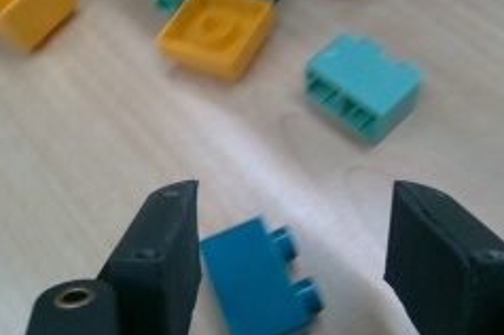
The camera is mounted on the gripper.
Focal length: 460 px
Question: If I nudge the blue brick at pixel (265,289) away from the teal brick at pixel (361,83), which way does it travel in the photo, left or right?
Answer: left

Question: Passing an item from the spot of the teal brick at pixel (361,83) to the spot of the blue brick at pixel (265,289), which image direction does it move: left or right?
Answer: left

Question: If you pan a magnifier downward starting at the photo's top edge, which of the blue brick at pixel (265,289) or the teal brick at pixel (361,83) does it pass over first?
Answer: the teal brick

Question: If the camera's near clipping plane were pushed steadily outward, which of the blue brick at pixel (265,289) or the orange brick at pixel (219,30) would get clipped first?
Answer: the blue brick

